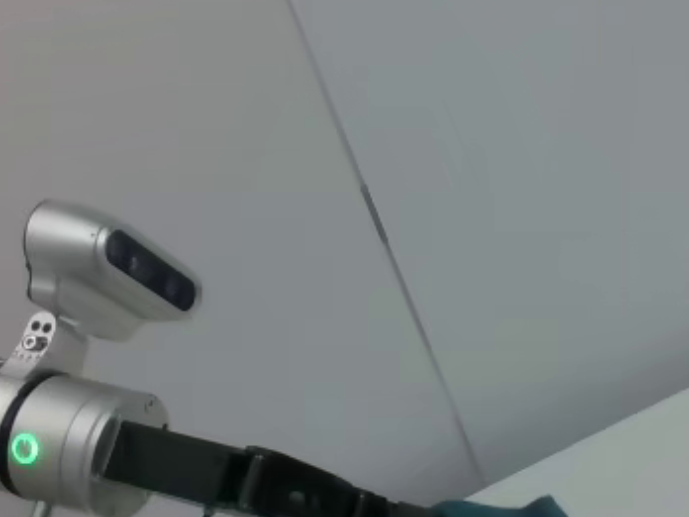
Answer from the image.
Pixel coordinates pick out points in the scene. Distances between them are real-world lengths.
how far is it the spot at pixel (202, 230) to the spot at pixel (418, 466) -> The straight-line distance between the spot at pixel (202, 230) and the spot at pixel (418, 466) is 246 mm.
Report the point-to-point distance between the spot at pixel (195, 171) and the spot at pixel (408, 203). -> Straight-line distance, the spot at pixel (195, 171) to the spot at pixel (408, 203): 160 mm.
quick q: the spot at pixel (505, 357) under 2000 mm from the cam? Yes or no? -> yes
Estimate the distance that separates the spot at pixel (363, 264) and the spot at pixel (505, 357). -> Going straight from the spot at pixel (363, 264) to the spot at pixel (505, 357) covers 136 mm.
Camera-to-spot at pixel (202, 230) range? -> The scene depth at the spot at pixel (202, 230) is 889 mm.
The spot at pixel (195, 171) — depth? -> From the viewpoint of this photo, the spot at pixel (195, 171) is 883 mm away.
